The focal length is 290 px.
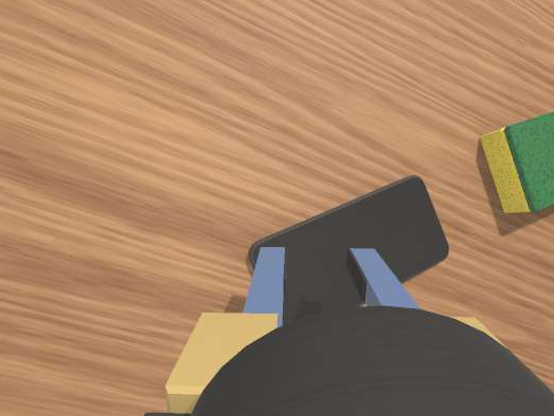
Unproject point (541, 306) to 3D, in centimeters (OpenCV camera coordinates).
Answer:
(23.5, 8.7, 24.6)

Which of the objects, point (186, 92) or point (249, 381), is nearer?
point (249, 381)

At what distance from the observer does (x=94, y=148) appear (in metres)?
0.18

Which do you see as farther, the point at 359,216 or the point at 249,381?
the point at 359,216

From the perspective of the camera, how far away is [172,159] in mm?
194

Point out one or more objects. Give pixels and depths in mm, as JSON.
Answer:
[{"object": "sponge", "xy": [551, 157], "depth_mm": 224}, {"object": "phone", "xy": [357, 223], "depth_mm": 208}]

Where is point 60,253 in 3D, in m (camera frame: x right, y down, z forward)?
(-0.128, 0.027, 0.177)

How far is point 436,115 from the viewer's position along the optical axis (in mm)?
239

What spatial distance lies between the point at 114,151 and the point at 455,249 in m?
0.26

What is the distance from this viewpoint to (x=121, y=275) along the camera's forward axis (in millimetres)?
182

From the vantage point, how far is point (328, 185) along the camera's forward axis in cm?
21.4

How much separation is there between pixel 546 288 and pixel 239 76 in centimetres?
31.8

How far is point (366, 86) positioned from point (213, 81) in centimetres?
11.8

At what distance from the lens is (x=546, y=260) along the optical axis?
25.1 cm

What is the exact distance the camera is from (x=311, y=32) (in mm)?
221

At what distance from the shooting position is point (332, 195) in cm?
21.4

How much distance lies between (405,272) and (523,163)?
128 mm
